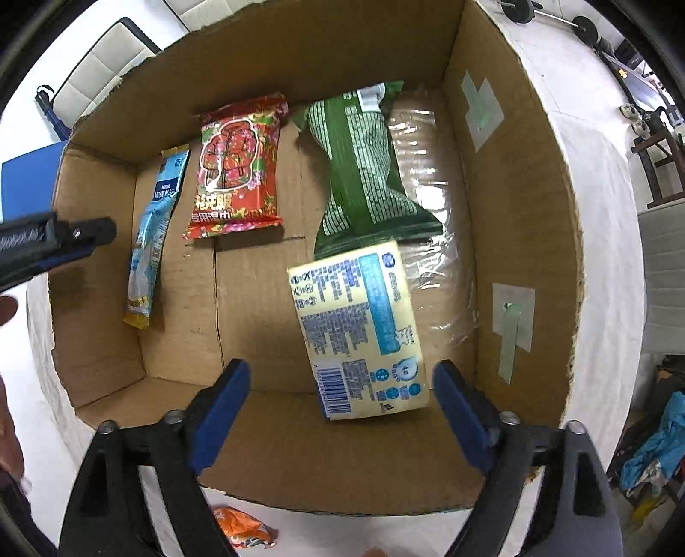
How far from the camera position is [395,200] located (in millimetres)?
137

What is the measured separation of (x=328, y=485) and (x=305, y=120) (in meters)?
0.21

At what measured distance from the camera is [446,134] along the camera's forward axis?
0.534ft

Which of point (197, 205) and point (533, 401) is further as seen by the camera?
point (197, 205)

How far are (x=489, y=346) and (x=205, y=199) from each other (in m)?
0.22

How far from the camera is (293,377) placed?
19.2 centimetres

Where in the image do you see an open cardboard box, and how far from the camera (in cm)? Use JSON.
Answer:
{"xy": [510, 180], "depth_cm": 10.3}

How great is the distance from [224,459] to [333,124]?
0.640 feet

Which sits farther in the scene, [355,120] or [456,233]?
[456,233]

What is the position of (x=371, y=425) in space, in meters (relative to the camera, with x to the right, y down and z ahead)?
(0.017, 0.081, 0.142)

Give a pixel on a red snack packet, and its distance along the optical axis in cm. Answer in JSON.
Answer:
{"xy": [238, 172], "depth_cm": 16.5}

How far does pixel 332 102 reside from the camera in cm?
12.9

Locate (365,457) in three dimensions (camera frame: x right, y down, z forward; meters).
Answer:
(0.012, 0.084, 0.113)

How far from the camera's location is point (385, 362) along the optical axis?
0.431 ft

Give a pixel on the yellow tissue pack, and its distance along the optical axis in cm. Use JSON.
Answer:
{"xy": [360, 330], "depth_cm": 13.2}

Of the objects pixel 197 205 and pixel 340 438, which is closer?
pixel 340 438

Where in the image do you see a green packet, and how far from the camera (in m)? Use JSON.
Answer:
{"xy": [364, 172], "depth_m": 0.129}

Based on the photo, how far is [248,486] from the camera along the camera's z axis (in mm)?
93

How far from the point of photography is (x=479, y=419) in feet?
0.22

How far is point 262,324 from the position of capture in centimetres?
19.5

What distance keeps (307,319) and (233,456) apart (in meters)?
0.09

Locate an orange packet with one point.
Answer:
(244,527)
